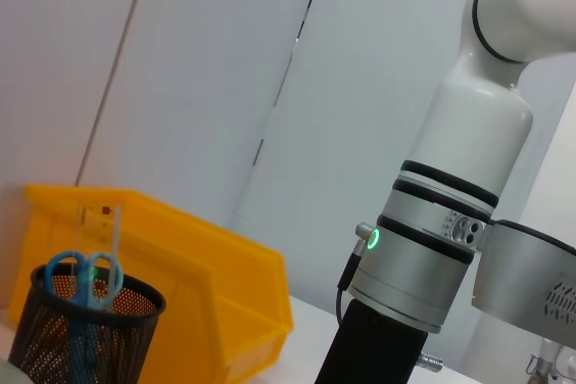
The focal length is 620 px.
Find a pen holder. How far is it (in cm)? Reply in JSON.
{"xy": [80, 361], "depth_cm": 36.3}
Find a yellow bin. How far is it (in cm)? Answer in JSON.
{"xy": [198, 289], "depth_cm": 46.5}
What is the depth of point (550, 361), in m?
2.411
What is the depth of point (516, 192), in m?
0.887
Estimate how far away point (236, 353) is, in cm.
47.8
